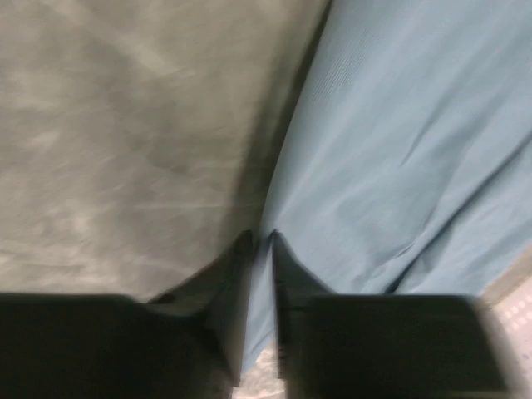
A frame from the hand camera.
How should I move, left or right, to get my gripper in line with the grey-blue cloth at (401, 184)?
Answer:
right
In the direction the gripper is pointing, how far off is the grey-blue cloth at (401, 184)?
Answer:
0.040 metres
